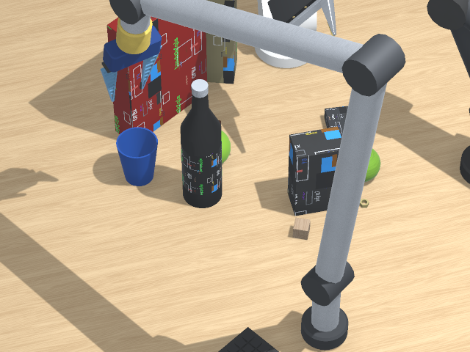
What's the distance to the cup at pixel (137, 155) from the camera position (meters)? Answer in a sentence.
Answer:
Measured from the camera, the cup at pixel (137, 155) is 3.29 m away.
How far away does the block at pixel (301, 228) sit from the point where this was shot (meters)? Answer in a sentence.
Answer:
The distance from the camera to the block at pixel (301, 228) is 3.17 m.
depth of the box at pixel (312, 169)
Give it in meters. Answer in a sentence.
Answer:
The box at pixel (312, 169) is at a depth of 3.13 m.
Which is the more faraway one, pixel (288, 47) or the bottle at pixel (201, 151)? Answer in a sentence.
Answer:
Of the pair pixel (288, 47) and the bottle at pixel (201, 151), the one farther out is the bottle at pixel (201, 151).
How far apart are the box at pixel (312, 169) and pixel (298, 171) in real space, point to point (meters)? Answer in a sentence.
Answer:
The real-world distance between the box at pixel (312, 169) and pixel (298, 171) is approximately 0.03 m.
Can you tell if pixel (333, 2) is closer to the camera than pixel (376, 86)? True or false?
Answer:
False.
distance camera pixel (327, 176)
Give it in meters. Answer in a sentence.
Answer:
Pixel (327, 176) appears at a camera distance of 3.16 m.
